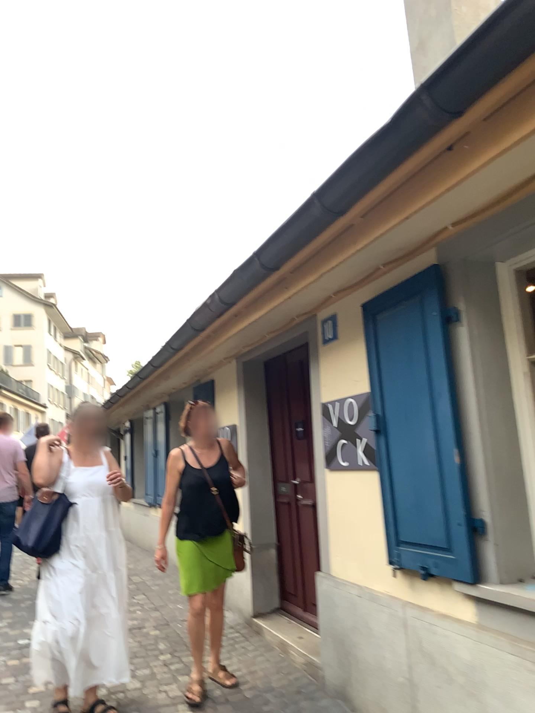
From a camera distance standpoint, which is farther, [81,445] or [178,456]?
[178,456]

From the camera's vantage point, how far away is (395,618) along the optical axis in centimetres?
270

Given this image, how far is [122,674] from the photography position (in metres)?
3.38

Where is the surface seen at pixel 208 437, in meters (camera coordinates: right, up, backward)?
(-0.37, -0.52, -3.72)

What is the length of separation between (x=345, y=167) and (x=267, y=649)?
3.21 metres

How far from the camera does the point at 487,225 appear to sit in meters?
2.21

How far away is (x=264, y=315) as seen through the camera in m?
3.73

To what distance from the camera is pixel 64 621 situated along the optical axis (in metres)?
3.08

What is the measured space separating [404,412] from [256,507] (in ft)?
8.07

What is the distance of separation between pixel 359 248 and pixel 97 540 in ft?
6.85

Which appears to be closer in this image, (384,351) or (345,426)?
(384,351)

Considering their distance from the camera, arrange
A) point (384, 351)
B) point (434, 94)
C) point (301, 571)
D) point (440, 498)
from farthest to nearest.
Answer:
point (301, 571), point (384, 351), point (440, 498), point (434, 94)

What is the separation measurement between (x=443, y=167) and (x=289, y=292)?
4.35ft

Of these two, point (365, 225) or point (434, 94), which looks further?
point (365, 225)

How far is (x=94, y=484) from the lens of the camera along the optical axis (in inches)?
127

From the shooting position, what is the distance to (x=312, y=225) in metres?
2.55

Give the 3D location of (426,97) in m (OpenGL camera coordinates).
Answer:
(0.46, 0.75, -1.75)

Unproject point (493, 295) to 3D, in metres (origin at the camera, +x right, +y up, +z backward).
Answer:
(0.90, 0.24, -2.38)

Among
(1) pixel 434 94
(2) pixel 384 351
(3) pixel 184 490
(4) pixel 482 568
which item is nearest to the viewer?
(1) pixel 434 94

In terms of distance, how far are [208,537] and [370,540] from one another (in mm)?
1067

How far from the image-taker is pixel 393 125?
1933 millimetres

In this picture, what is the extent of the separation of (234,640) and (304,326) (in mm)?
2268

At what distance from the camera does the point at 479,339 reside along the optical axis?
234 cm
